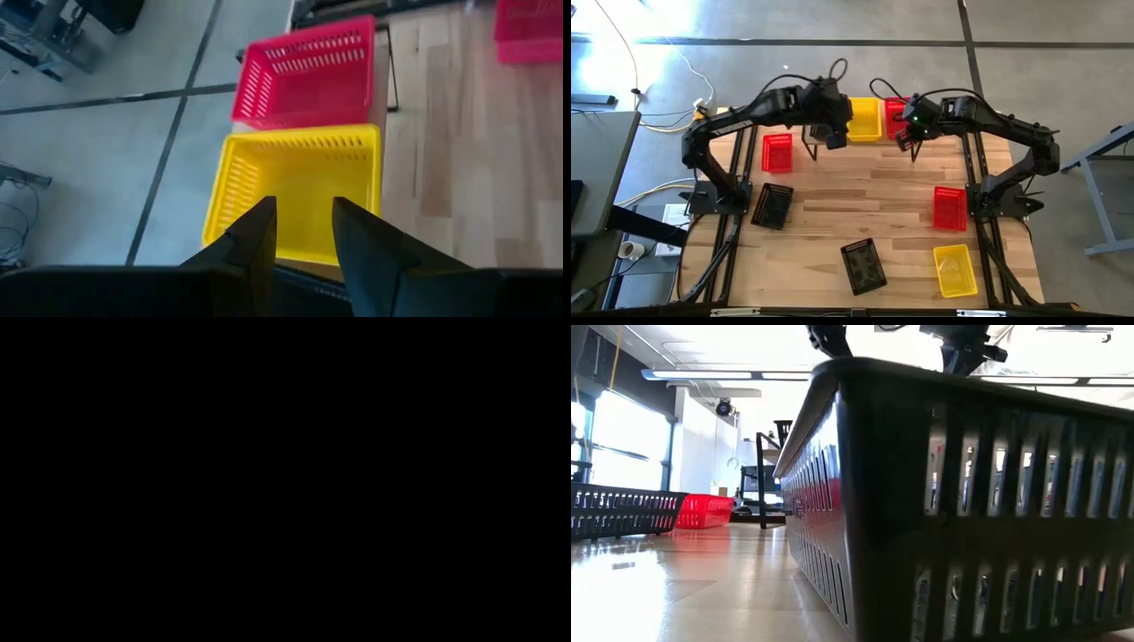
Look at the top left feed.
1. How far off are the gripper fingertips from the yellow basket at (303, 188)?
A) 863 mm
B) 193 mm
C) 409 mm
B)
